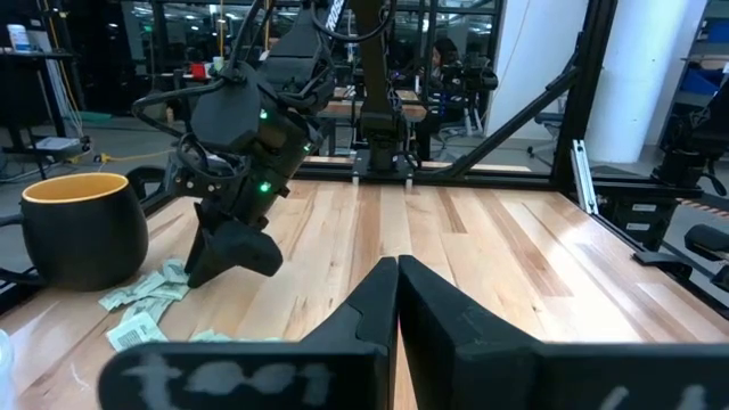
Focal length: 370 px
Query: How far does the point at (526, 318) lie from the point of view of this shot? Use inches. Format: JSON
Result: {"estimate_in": 15.1}
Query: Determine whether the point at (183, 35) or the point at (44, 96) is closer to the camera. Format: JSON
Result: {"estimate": "point at (44, 96)"}
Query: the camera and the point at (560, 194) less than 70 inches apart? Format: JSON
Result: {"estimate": true}
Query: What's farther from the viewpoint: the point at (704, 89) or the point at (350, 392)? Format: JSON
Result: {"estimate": "point at (704, 89)"}
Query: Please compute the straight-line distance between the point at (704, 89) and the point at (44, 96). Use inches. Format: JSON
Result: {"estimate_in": 275.5}
